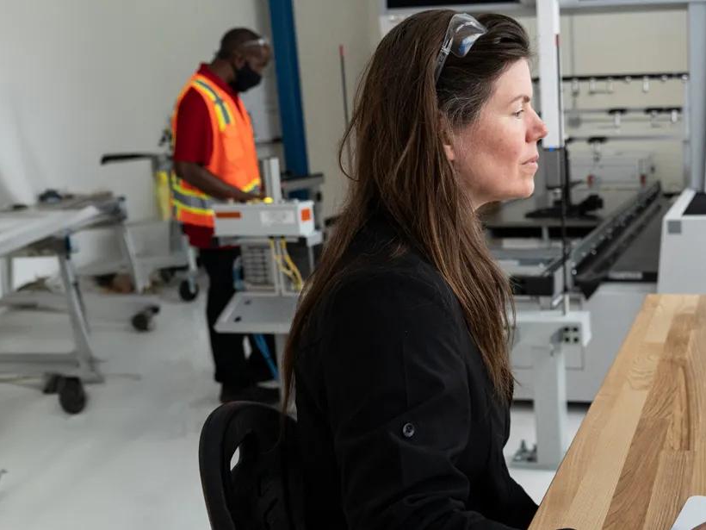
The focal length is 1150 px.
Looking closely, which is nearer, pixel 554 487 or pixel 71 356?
pixel 554 487

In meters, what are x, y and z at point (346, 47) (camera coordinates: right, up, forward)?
(-0.04, 1.38, 7.36)

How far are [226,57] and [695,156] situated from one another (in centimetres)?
160

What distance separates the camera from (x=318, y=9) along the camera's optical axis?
736cm

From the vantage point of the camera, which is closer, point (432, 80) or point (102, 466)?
point (432, 80)

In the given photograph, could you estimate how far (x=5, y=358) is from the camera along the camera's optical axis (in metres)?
4.18

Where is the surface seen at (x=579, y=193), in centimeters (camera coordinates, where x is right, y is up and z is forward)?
(103, 33, 534)

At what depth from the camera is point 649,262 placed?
3.97 m

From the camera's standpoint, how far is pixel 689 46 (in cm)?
371

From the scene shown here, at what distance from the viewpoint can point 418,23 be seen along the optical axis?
3.98ft

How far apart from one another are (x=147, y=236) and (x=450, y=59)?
221 inches

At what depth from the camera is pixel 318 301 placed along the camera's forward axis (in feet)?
3.87

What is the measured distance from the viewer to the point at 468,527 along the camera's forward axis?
1.02 m

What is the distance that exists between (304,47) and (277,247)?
4.54m

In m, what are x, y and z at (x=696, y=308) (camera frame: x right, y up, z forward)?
(0.65, -0.08, 2.23)

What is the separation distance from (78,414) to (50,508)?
87 centimetres

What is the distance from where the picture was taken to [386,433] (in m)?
1.04

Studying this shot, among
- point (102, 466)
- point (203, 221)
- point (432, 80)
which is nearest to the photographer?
point (432, 80)

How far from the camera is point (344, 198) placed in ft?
4.37

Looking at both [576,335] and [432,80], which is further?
[576,335]

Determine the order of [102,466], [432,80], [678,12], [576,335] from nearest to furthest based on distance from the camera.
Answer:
1. [432,80]
2. [576,335]
3. [102,466]
4. [678,12]

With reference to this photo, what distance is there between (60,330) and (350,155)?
4.30m

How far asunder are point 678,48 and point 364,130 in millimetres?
5795
